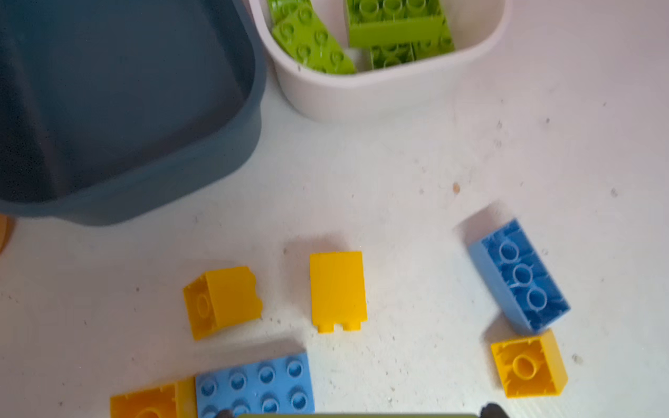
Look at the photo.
How long would a straight line from the spot at pixel (411, 393) to the spot at pixel (102, 264) be?
(A) 21 centimetres
(B) 38 centimetres
A
I want the depth gap: how far behind the spot at pixel (356, 106) is the spot at pixel (656, 161)?
(A) 4 centimetres
(B) 2 centimetres
A
Checking: how far is the spot at pixel (193, 203) from my camera right now?
(A) 12 centimetres
(B) 25 centimetres
(C) 50 centimetres
B
Estimate how far from the lens the spot at pixel (411, 393) is.
(A) 22 centimetres
(B) 41 centimetres
A
How far back from the lens is the spot at pixel (102, 264)?
(A) 83 centimetres
(B) 44 centimetres
(C) 23 centimetres
(D) 12 centimetres
C
how far is it the spot at pixel (193, 203) to the spot at pixel (356, 106)
(A) 19 centimetres
(B) 8 centimetres
(C) 13 centimetres
C
